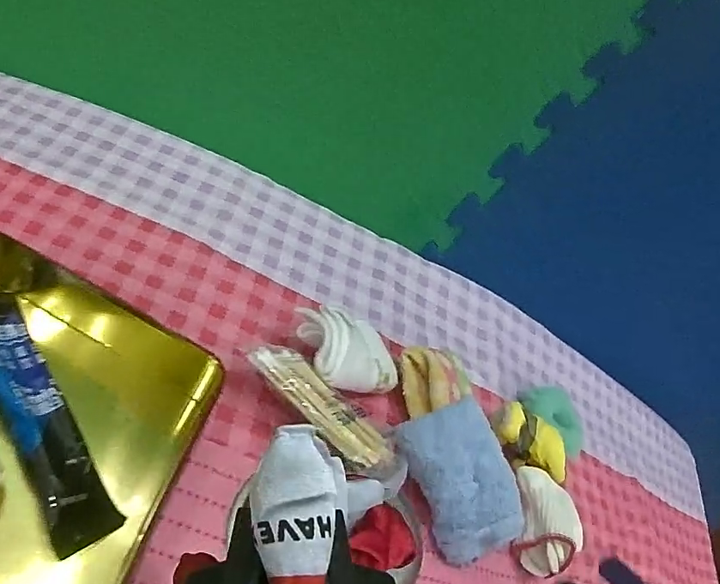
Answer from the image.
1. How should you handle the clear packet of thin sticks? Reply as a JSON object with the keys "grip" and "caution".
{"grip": "pinch gently across the middle of the packet", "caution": "avoid squeezing hard, as the thin sticks could snap or the wrapper could tear"}
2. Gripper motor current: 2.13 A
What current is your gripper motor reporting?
2.13 A
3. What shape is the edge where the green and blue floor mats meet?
Jagged, like interlocking jigsaw teeth
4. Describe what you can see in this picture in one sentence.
Rolled socks, small folded cloths and a clear packet of sticks lie on a pink and lilac checked cloth beside a shiny gold tray, with green and blue foam mats beyond.
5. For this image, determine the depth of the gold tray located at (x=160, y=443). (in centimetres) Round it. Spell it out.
twenty-eight centimetres
